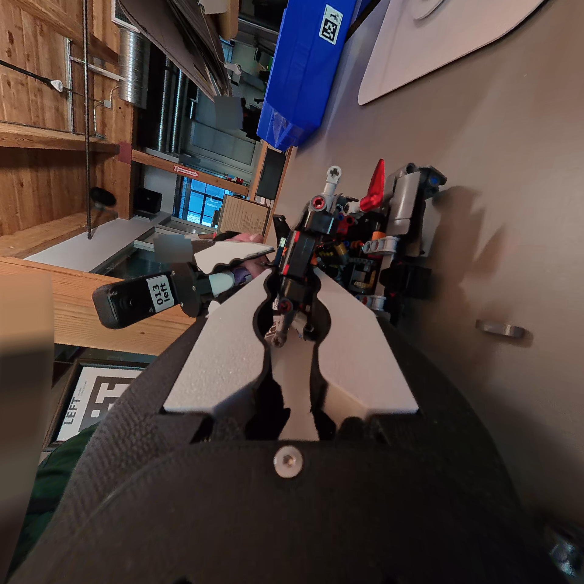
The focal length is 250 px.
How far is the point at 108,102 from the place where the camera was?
396.2cm

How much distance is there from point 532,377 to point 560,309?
0.083 ft

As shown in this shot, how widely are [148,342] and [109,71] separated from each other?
5.264m

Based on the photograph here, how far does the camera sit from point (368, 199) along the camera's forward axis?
0.112 meters

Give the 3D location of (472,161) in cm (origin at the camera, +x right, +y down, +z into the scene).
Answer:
(9.5, -6.9, 12.9)

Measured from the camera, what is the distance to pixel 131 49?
3.366 m

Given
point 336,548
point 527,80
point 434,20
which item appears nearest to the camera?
point 336,548

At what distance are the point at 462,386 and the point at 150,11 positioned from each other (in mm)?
367

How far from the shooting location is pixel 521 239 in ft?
0.327

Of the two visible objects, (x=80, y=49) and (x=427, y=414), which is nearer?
(x=427, y=414)

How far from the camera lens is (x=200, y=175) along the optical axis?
4704 mm

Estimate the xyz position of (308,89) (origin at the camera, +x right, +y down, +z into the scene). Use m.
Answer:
(0.028, -0.338, 0.409)

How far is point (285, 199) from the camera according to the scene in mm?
601

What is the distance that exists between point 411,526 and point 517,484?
77 millimetres

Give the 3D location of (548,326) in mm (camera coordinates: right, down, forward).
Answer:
(90, 12, 86)

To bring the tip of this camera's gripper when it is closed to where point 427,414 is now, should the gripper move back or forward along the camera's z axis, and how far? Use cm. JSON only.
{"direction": "back", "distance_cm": 9.0}

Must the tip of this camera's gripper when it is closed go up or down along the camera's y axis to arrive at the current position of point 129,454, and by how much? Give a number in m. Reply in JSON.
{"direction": "down", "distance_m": 0.050}

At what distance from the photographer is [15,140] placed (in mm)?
2425

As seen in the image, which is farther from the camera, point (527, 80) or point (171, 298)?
point (171, 298)

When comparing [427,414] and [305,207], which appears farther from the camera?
[305,207]

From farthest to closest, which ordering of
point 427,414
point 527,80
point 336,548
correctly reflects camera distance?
point 527,80, point 427,414, point 336,548

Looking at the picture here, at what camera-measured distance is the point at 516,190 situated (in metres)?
0.105

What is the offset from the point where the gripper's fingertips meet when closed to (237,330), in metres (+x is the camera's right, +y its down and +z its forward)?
(-0.020, 0.029, -0.066)

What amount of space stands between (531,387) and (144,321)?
85.4cm

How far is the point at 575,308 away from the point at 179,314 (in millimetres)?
836

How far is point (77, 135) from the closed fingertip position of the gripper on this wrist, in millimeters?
5371

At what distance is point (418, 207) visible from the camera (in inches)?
4.93
